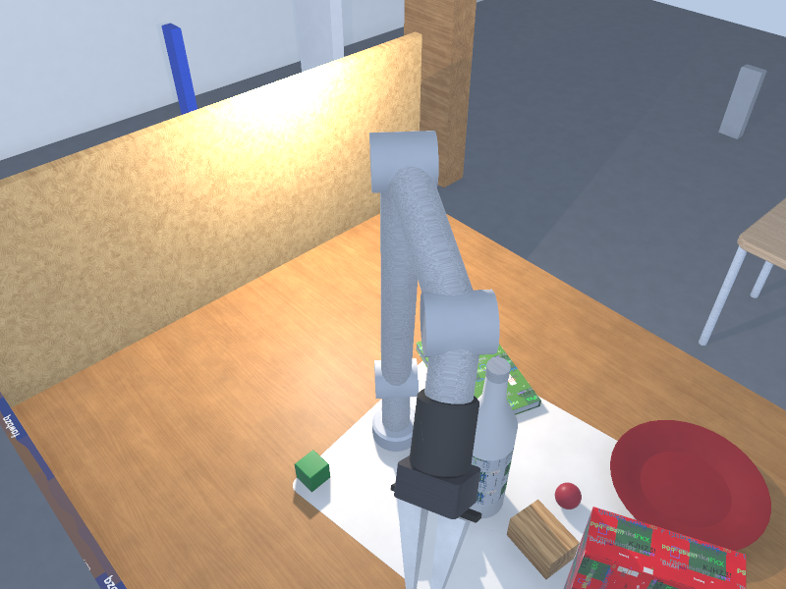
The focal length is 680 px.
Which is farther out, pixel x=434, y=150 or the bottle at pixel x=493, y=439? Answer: The bottle at pixel x=493, y=439.
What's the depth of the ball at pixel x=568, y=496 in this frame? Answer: 101.5cm.
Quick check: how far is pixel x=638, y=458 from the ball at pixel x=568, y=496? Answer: 16.2cm.
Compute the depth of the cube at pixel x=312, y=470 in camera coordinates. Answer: 104.7cm.
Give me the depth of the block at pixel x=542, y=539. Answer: 95.3cm.
